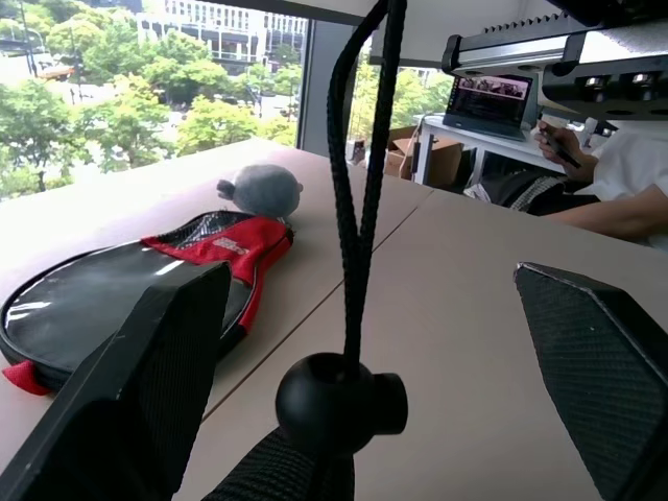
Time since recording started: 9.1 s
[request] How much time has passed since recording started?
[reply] 9.1 s
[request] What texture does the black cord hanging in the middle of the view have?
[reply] Braided or woven
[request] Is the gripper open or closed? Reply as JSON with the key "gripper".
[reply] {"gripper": "open"}
[request] depth check: point column 609, row 105 vs point column 429, row 129, which is farther
[reply] point column 429, row 129
[request] What's the z-distance of point column 237, row 336 from the camera? I need it in millimetres.
[reply] 308
[request] Which is farther out, the round black toggle at column 334, row 402 or the person at column 626, row 177?
[reply] person
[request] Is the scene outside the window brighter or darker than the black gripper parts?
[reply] Much brighter
[request] Along the viewing direction, how far away is point column 279, row 306? I need it in millimetres.
[reply] 358
